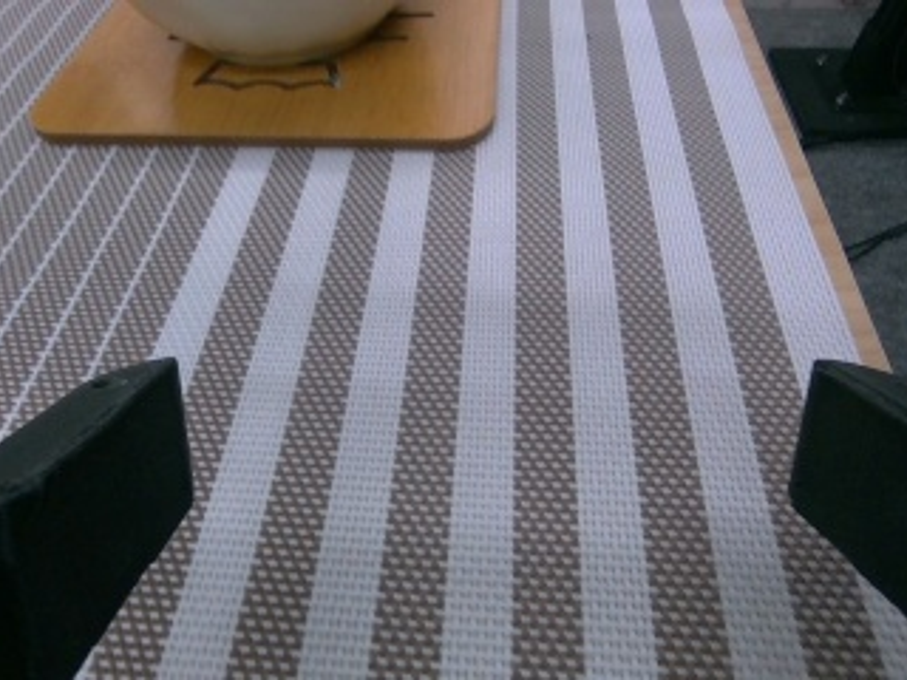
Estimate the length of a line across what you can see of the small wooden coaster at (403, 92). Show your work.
Actual size: about 14.1 cm
Opposite edges: (58, 73), (494, 73)
Size in the image = 494 - 58 = 436 px
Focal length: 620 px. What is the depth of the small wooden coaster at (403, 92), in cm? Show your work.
Distance = focal length * actual size / size in the image = 620 * 14.1 / 436 = 20.1 cm
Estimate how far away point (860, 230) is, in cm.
103.6
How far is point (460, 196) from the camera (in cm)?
16.1
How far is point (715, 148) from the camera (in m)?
0.168
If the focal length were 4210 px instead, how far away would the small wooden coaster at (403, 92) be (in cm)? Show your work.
Distance = focal length * actual size / size in the image = 4210 * 14.1 / 436 = 136.1 cm
